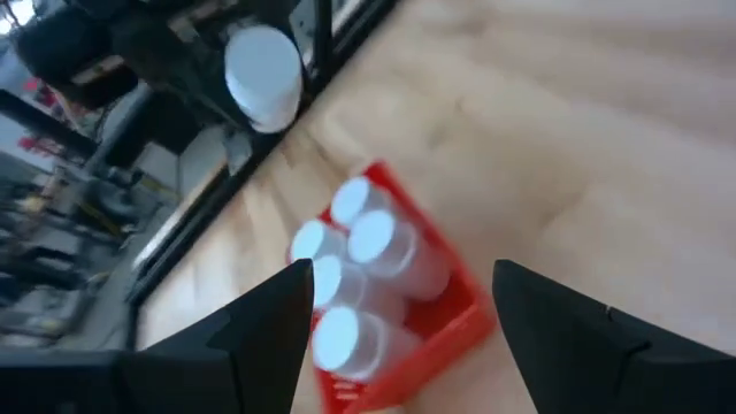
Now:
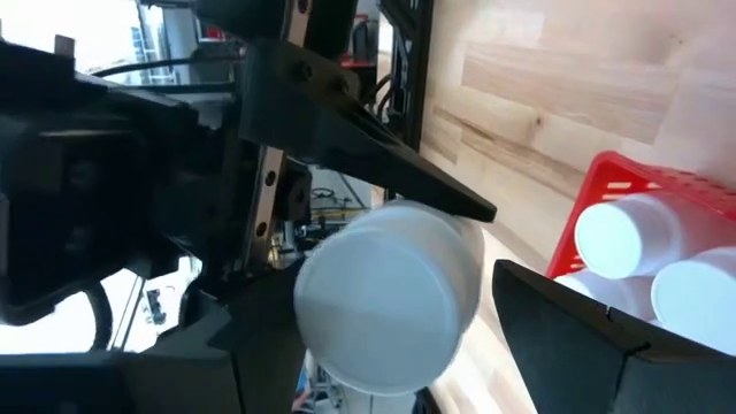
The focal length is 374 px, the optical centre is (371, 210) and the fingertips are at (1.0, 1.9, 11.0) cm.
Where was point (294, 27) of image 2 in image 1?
out of view
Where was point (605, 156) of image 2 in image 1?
[378, 163]
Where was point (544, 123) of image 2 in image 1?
[362, 160]
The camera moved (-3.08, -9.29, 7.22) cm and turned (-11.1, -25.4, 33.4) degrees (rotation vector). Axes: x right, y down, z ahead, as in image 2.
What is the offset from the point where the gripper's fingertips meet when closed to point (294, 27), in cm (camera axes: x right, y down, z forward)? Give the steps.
In image 1: out of view, so can't triangulate
Estimated depth: about 11.8 cm
Right of the camera = (x - centre x) * depth / focal length = (294 - 371) * 11.8 / 374 = -2.4 cm
Down from the camera = (y - centre y) * depth / focal length = (27 - 210) * 11.8 / 374 = -5.8 cm
Offset = (right, down, depth) - fingertips = (-2.4, -5.8, 11.8) - (1.0, 1.9, 11.0) = (-3.4, -7.7, 0.8) cm
Would closing now pinch that exact spot? no
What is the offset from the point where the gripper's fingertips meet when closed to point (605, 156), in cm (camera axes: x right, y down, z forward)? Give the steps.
In image 1: (378, 163)
Lens distortion: small
Without the rotation = (378, 163) rotated by (11.1, 25.4, -33.4) degrees = (495, 34)
Parallax in y = 34 - 156 = -122 px
Pixels from centre = 34 - 210 = -176 px
Depth = (focal length * move down - pixels from centre * move ahead) / parallax = (374 * (-9.29) - (-176) * 7.22) / (-122) = (-3474.46 - (-1270.72)) / (-122) = -2203.74 / (-122) = 18.1 cm
Right of the camera = (x - centre x) * depth / focal length = (605 - 371) * 18.1 / 374 = 11.3 cm
Down from the camera = (y - centre y) * depth / focal length = (156 - 210) * 18.1 / 374 = -2.6 cm
Offset = (right, down, depth) - fingertips = (11.3, -2.6, 18.1) - (1.0, 1.9, 11.0) = (10.3, -4.5, 7.1) cm
Would closing now pinch that exact spot? no
